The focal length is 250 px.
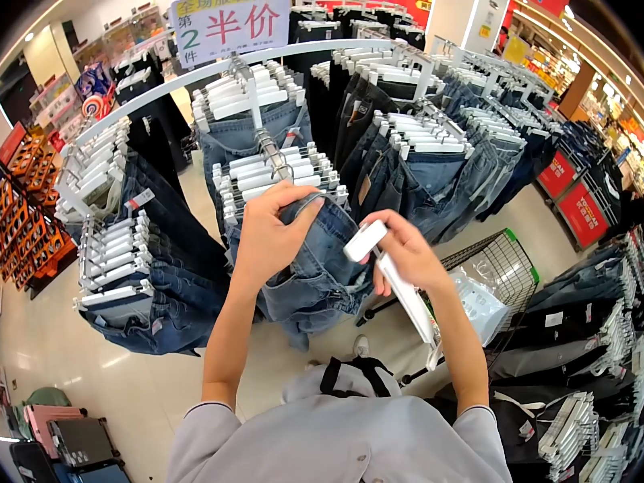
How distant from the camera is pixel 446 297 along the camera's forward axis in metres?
0.32

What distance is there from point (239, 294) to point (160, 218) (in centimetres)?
57.0

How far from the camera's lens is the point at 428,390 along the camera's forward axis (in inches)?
47.26

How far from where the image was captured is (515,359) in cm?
91.9

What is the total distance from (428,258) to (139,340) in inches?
34.55

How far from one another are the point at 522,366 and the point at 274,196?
1.47 m

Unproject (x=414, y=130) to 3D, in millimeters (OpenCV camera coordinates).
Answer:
(320, -390, 751)

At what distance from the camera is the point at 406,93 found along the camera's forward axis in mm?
740

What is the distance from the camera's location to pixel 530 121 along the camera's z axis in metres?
0.97

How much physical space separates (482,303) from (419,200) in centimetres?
70.9

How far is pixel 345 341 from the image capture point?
154.7 cm

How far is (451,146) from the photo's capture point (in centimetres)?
72.1

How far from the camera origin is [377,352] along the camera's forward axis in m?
1.42

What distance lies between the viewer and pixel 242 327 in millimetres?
297

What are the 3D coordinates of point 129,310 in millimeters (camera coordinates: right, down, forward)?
(-560, 190, 531)

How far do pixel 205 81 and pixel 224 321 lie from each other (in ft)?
2.58

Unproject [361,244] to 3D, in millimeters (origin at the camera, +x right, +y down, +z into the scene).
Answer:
(49, 4, 306)

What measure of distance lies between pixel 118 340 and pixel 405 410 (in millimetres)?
830
